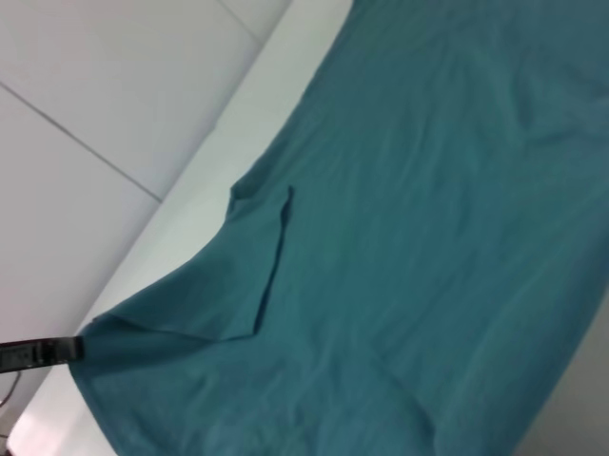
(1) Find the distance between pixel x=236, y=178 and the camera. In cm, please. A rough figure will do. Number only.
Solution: 76
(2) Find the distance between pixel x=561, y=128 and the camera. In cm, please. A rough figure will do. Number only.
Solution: 35
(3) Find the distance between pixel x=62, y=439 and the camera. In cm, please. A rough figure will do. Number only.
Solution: 66
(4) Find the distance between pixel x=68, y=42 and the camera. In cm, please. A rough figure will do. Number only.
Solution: 92
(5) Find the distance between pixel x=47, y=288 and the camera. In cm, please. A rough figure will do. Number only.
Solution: 90
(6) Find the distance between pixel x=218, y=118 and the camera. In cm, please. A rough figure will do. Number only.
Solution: 108
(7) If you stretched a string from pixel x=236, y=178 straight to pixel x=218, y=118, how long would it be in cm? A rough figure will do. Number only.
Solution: 35
